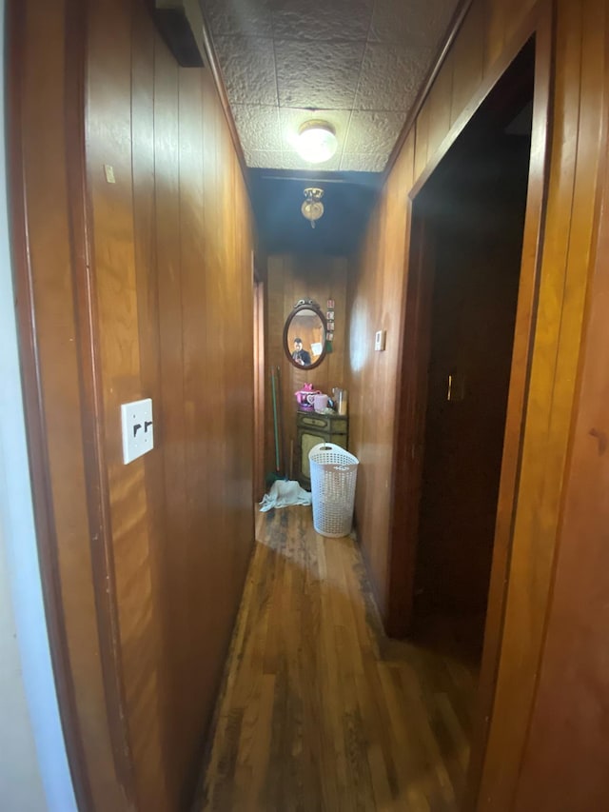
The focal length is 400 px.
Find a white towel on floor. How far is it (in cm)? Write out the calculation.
Location: (284, 495)
Edge pixels: (260, 503), (307, 491)
Size in the image = √((307 − 260)² + (503 − 491)²) = 49 px
Actual size ≈ 33.7 cm
Depth = focal length × actual size ÷ size in the image = 400 × 33.7 ÷ 49 = 275.1 cm
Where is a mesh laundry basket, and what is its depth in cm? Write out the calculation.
Location: (332, 488)
Edge pixels: (331, 443), (334, 538)
Size in the image = √((334 − 331)² + (538 − 443)²) = 95 px
Actual size ≈ 53.4 cm
Depth = focal length × actual size ÷ size in the image = 400 × 53.4 ÷ 95 = 224.8 cm
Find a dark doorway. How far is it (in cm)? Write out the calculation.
Location: (463, 359)
Edge pixels: (421, 630), (530, 45)
Size in the image = √((530 − 421)² + (630 − 45)²) = 595 px
Actual size ≈ 224.9 cm
Depth = focal length × actual size ÷ size in the image = 400 × 224.9 ÷ 595 = 151.2 cm
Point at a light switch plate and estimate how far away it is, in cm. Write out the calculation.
Location: (137, 429)
Edge pixels: (134, 459), (139, 401)
Size in the image = √((139 − 134)² + (459 − 401)²) = 58 px
Actual size ≈ 11.6 cm
Depth = focal length × actual size ÷ size in the image = 400 × 11.6 ÷ 58 = 80.0 cm
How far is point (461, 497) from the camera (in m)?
1.646
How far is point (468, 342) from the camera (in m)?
1.549
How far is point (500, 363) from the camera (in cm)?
155.6
